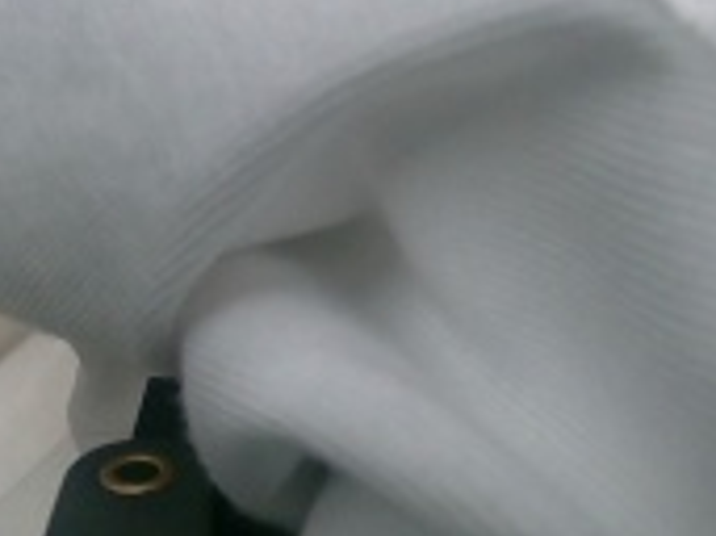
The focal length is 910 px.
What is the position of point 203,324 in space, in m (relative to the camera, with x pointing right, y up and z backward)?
(-0.013, -0.005, -0.077)

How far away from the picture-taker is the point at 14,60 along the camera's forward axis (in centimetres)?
7.7

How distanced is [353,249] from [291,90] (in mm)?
16

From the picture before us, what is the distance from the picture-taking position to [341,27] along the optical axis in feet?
0.214

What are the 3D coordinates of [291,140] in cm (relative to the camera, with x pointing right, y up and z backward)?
(-0.5, 1.0, -6.8)

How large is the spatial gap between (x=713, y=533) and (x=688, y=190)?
2.3 centimetres

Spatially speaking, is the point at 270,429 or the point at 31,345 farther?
the point at 31,345

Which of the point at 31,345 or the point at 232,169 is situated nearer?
the point at 232,169

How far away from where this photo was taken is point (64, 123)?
0.247 feet

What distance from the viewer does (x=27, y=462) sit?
0.290 meters

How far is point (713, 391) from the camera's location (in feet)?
0.207

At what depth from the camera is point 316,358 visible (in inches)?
2.82

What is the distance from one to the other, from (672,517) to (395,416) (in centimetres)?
2.0

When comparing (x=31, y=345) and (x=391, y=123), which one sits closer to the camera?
(x=391, y=123)

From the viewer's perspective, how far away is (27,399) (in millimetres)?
302

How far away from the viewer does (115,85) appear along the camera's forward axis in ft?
0.240

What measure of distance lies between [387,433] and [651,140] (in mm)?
28

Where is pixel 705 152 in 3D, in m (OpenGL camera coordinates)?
(0.023, 0.008, -0.063)

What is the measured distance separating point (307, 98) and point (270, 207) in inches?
0.41

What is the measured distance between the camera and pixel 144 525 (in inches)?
2.77

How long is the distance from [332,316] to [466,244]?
1.3 centimetres
